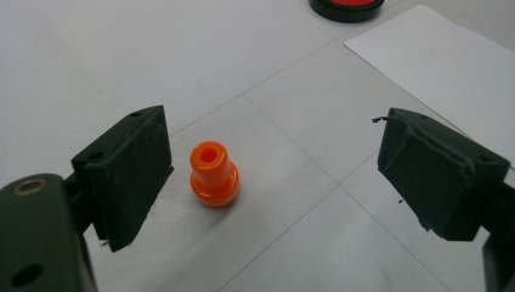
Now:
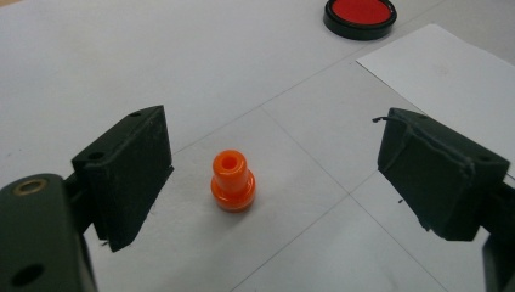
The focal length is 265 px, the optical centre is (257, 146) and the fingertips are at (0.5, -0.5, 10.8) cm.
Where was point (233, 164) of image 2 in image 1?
[213, 157]
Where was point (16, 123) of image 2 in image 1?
out of view
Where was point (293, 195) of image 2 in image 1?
[279, 187]
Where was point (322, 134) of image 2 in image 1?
[310, 122]
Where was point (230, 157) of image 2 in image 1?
[209, 149]
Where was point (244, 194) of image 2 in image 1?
[227, 188]
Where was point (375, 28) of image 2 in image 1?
[363, 10]
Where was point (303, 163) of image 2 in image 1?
[289, 153]
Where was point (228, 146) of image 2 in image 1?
[209, 137]
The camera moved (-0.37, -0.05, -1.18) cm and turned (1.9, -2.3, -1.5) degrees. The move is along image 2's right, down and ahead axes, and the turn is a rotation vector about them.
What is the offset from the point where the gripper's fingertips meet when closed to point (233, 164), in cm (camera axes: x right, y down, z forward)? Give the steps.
In image 1: (213, 157)
Lens distortion: small
Without the rotation = (213, 157) rotated by (-1.9, 2.3, 1.5) degrees = (223, 165)
Shift in x = 223 - 233 = -10 px
Pixels from centre = 223 - 257 = -34 px
Depth = (focal length × move right - pixels from centre × move ahead) / shift = (265 × (-0.37) - (-34) × (-1.18)) / (-10) = (-98.05 - 40.12) / (-10) = -138.17 / (-10) = 13.8 cm
Right of the camera = (x - centre x) × depth / focal length = (233 - 257) × 13.8 / 265 = -1.2 cm
Down from the camera = (y - centre y) × depth / focal length = (164 - 146) × 13.8 / 265 = 0.9 cm
Offset = (right, down, depth) - fingertips = (-1.2, 0.9, 13.8) - (0.5, -0.5, 10.8) = (-1.7, 1.4, 3.0) cm
Between the fingers? no
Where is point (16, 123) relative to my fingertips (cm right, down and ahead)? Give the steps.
In image 1: out of view, so can't triangulate
Depth by eye ≈ 19.6 cm
Right of the camera ≈ -18.1 cm
Down from the camera ≈ -1.7 cm
Offset = (right, down, depth) - fingertips = (-18.1, -1.7, 19.6) - (0.5, -0.5, 10.8) = (-18.6, -1.2, 8.8) cm
Between the fingers? no
